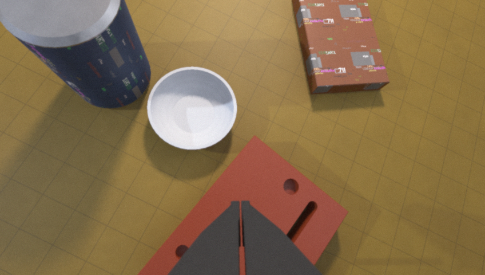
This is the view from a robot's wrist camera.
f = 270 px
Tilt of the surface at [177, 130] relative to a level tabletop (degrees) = 27
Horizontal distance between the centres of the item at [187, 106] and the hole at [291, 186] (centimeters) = 11.6
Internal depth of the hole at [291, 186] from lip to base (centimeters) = 0.7
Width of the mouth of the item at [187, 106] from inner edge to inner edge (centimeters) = 7.7
